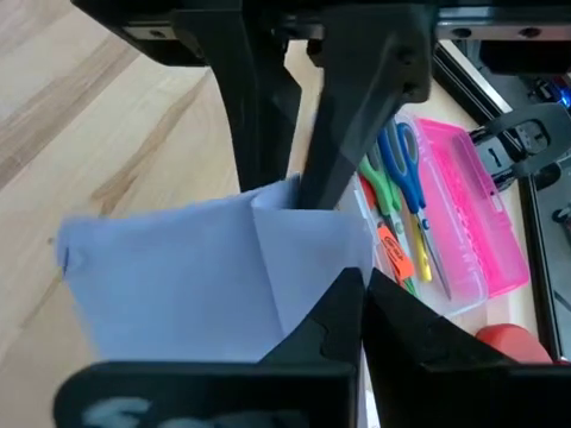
If I drew a straight line from the point at (374, 67) to the point at (157, 125), how long would it be? Measure in centimetres. Answer: It comes to 19.7 cm.
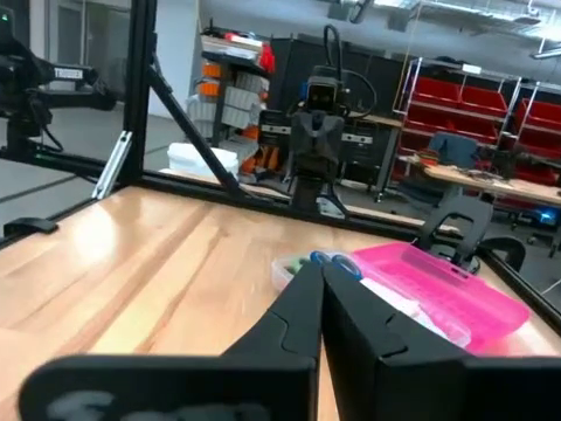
If I drew a straight line from the point at (152, 49) to the point at (175, 163), how long would it be? Measure in centimetres. Answer: It comes to 165.8 cm.
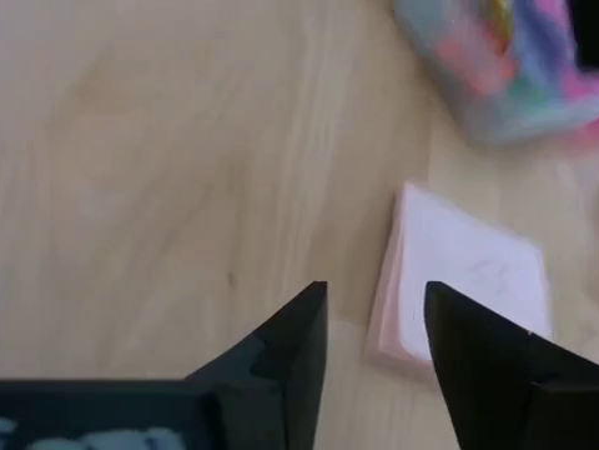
If I drew a straight line from the point at (275, 229) to the point at (537, 96), how long would it be? Measure in centimetres. Answer: It comes to 15.1 cm.
